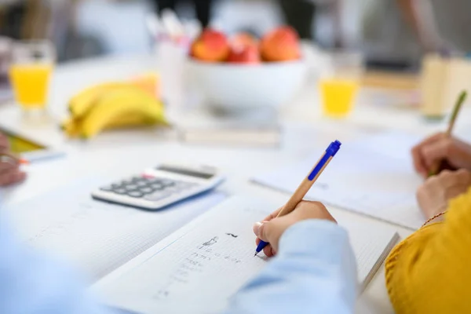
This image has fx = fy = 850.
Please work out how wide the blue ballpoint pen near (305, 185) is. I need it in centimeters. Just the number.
1
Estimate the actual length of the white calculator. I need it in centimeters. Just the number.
16
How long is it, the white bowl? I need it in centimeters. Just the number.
19
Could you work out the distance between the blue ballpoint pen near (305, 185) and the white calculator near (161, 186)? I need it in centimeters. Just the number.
24
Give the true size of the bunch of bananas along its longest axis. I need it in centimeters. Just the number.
16
